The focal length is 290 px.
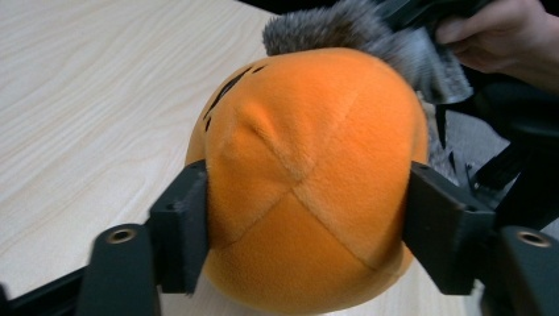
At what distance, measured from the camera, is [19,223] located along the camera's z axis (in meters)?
0.16

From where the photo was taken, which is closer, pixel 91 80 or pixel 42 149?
pixel 42 149

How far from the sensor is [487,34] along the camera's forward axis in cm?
20.4

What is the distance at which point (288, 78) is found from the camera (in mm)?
84

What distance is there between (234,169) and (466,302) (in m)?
0.20

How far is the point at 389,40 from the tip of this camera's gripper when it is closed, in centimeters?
9.7

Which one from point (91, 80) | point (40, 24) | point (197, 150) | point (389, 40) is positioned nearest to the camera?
point (197, 150)

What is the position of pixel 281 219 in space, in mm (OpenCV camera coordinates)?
(0, 17, 79)

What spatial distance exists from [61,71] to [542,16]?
37.8 cm

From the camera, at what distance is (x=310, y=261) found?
0.08 metres

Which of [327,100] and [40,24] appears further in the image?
[40,24]

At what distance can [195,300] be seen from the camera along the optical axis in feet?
0.51

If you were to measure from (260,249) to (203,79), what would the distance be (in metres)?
0.24

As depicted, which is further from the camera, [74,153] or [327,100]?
[74,153]

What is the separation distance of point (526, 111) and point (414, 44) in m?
0.23

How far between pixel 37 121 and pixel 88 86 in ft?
0.17

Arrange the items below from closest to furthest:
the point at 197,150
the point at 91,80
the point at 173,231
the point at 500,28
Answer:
1. the point at 173,231
2. the point at 197,150
3. the point at 500,28
4. the point at 91,80

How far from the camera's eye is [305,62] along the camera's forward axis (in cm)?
8.7

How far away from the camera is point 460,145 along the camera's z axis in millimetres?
1442

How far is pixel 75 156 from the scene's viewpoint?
0.20 m

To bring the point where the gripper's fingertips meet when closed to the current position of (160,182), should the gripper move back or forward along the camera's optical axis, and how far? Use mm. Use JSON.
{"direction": "forward", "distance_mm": 84}

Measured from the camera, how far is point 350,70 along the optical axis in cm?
8.5

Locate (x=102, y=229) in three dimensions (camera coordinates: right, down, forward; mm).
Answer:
(-105, 42, 168)

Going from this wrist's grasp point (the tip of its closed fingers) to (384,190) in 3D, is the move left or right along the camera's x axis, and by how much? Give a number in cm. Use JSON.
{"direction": "right", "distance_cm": 2.0}

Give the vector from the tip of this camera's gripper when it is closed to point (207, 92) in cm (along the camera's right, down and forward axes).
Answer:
(-7.8, -7.0, 15.9)

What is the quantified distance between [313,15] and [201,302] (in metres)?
0.18

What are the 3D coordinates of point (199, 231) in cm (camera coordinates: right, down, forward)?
(-2.2, 2.0, 7.9)
